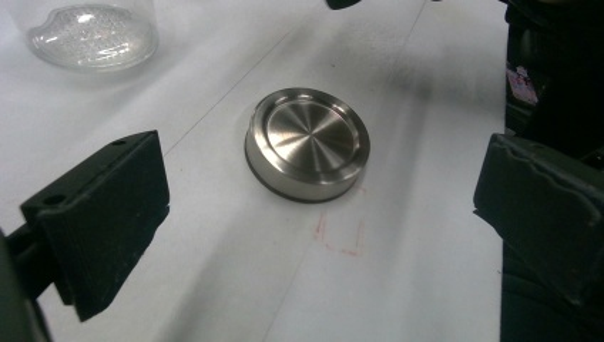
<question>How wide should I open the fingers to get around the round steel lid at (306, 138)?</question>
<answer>6.7 centimetres</answer>
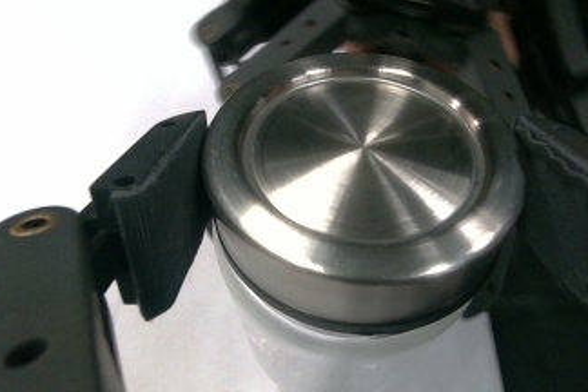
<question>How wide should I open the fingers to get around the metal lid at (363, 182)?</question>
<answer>6.7 centimetres</answer>
